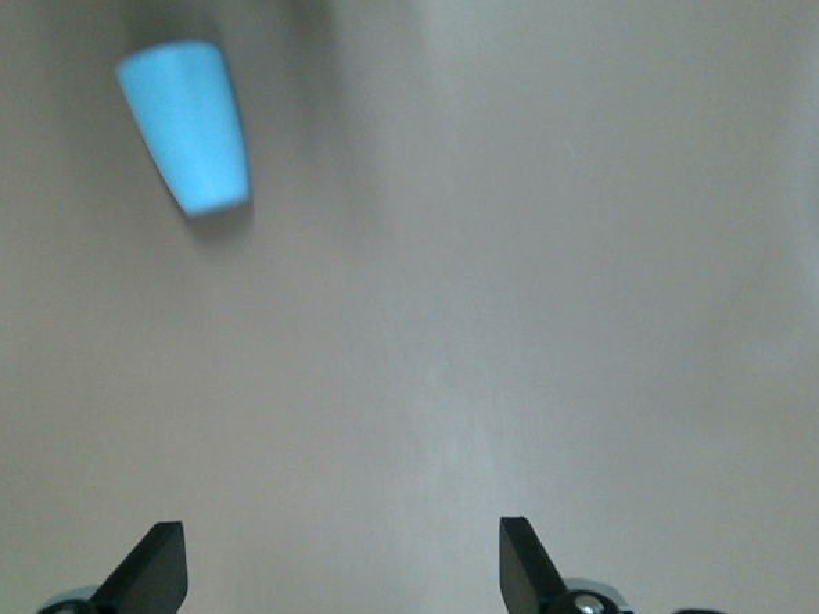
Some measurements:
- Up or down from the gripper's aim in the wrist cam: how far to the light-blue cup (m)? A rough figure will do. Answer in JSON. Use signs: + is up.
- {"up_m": 0.21}
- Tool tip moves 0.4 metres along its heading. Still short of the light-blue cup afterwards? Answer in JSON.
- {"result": false}
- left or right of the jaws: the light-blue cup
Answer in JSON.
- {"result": "left"}
